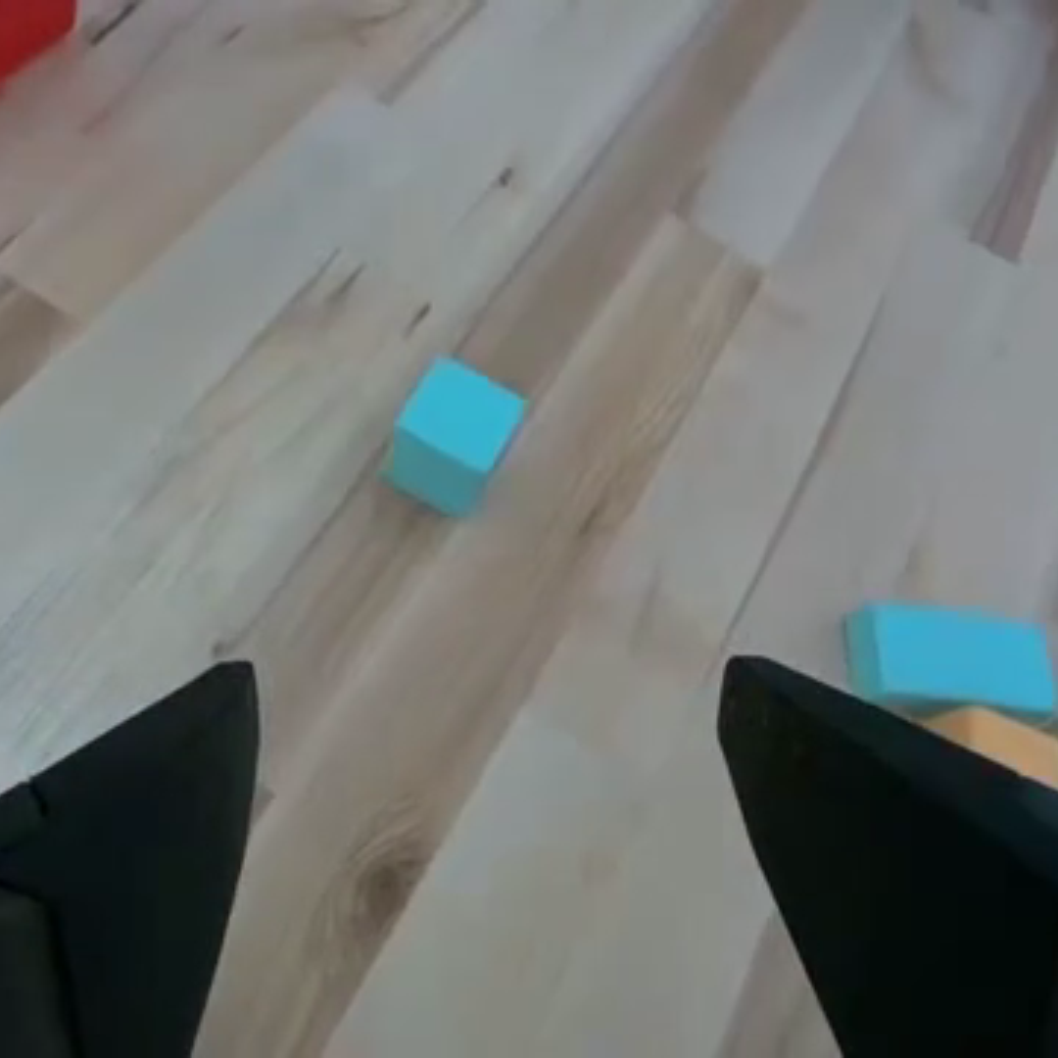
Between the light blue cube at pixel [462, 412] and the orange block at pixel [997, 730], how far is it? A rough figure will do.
About 174 millimetres, straight-line.
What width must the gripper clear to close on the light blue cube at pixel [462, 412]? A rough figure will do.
About 30 millimetres, judging by the image.
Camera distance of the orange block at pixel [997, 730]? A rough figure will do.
Maybe 263 millimetres.
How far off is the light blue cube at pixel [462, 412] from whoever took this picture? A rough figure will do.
The camera is 273 millimetres from the light blue cube at pixel [462, 412].
